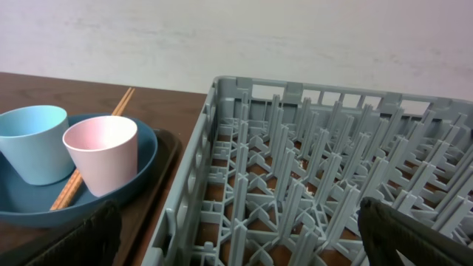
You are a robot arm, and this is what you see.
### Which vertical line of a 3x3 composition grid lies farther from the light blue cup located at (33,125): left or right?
right

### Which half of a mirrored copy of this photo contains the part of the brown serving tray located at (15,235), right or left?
right

